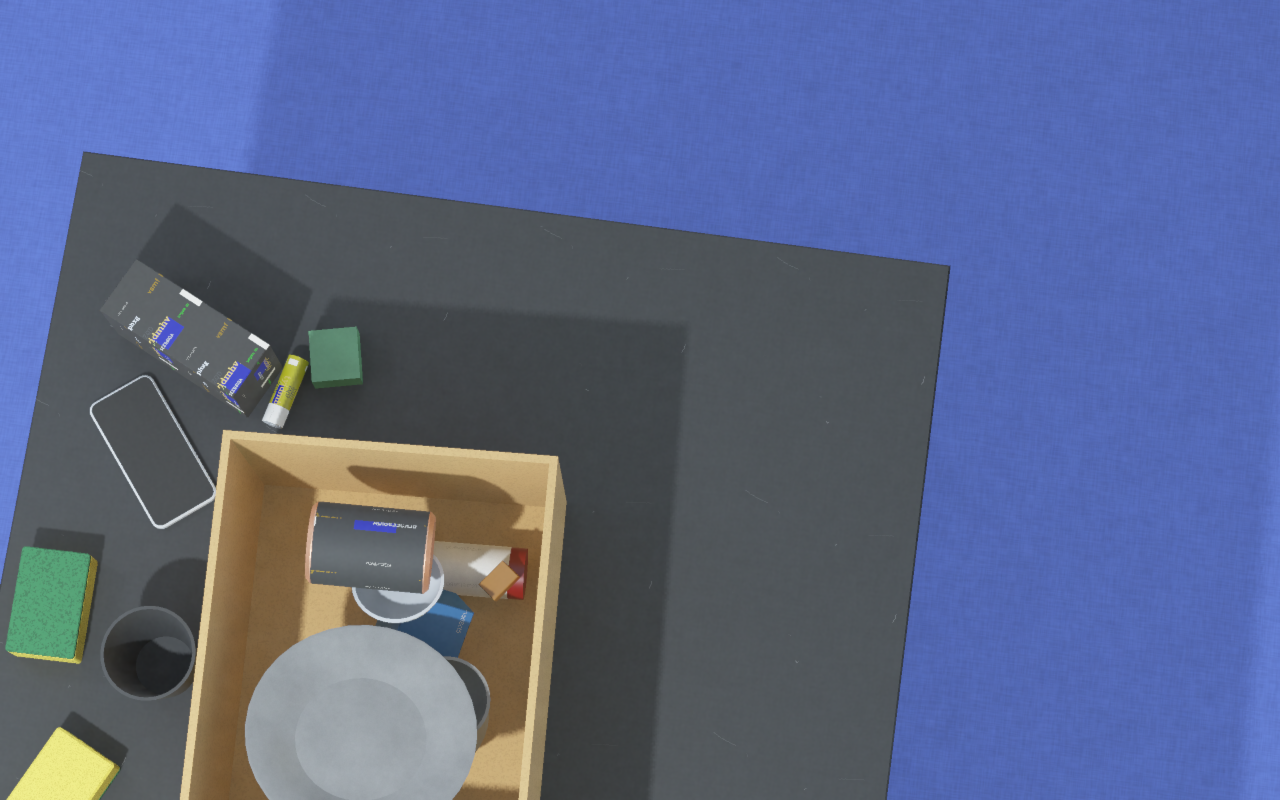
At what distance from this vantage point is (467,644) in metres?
2.67

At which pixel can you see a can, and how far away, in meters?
(370, 547), 2.473 meters

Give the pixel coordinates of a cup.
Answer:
[149,654]

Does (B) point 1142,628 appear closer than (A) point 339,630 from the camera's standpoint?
No

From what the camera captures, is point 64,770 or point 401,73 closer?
point 64,770

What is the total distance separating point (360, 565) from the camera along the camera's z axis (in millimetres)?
2475

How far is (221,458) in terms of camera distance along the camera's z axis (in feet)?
8.16

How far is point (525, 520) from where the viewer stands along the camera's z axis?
2.69 meters

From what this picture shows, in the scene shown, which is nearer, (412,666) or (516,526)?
(412,666)

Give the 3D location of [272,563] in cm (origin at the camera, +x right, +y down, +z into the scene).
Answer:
(-35.3, 15.7, 268.7)

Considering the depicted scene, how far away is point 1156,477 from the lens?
3.55m

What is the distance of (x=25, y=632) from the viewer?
263.8cm

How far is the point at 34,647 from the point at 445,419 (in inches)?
17.55

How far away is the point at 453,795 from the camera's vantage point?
244.8 cm

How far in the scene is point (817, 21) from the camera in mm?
3685

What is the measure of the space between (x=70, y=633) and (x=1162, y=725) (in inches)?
57.76

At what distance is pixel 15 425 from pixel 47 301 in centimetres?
16.7

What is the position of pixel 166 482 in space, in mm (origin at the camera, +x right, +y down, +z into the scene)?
(-457, 80, 2700)

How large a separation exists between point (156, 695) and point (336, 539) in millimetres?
286
